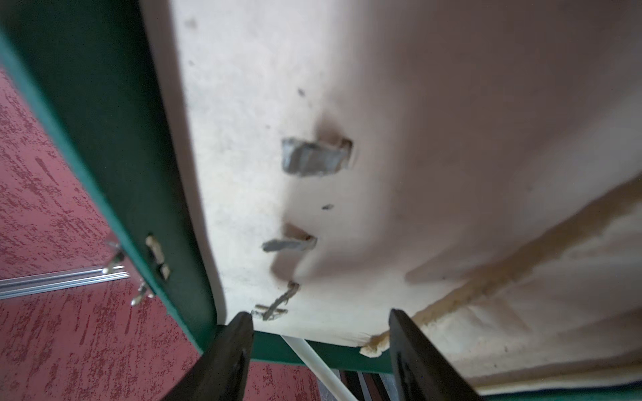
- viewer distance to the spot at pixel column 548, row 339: 0.100 m
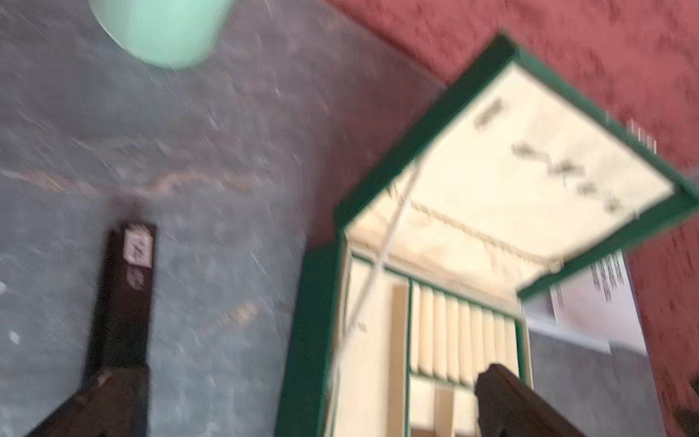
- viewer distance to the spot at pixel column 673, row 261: 0.765 m
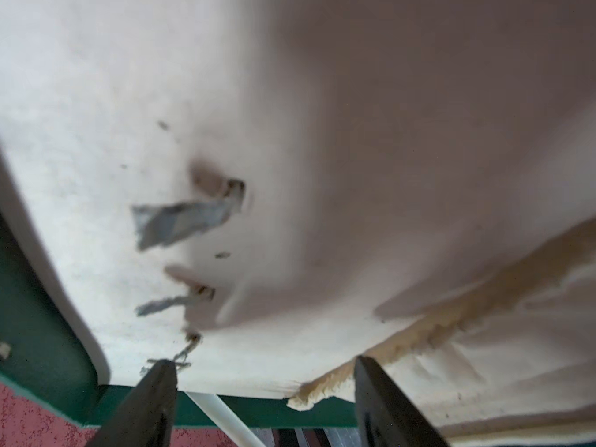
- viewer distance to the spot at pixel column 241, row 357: 0.125 m
